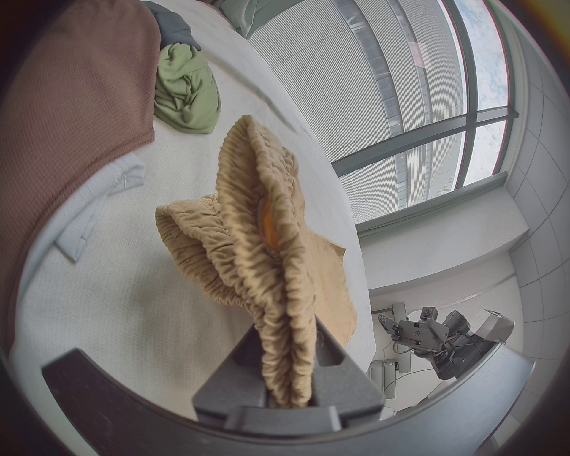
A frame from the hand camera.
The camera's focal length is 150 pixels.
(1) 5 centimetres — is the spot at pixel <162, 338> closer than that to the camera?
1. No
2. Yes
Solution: 1
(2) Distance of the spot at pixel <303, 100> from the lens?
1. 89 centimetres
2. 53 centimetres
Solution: 1
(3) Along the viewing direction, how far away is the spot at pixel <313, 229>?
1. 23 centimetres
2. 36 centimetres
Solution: 2
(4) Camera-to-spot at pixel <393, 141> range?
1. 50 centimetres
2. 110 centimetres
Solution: 2
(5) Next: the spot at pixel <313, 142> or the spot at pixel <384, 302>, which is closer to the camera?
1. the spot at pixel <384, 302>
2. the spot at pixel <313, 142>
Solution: 2
